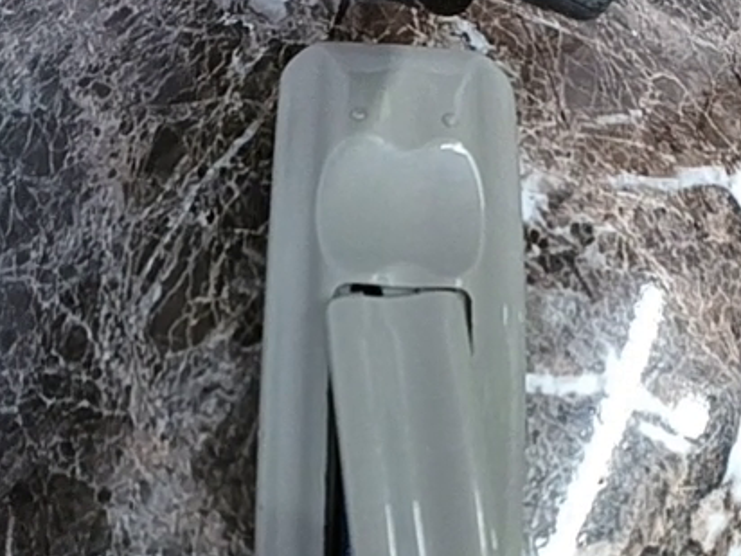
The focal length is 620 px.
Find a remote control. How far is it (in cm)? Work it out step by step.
Position in the image: (389, 153)
Edges: (261, 373), (523, 381)
Apparent size = √((523 - 261)² + (381 - 373)²) = 262 px
Actual size ≈ 4.7 cm
Depth = focal length × actual size / apparent size = 620 × 4.7 / 262 = 11.1 cm
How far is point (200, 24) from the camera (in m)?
0.136
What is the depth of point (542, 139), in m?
0.132
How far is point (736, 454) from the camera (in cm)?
12.3
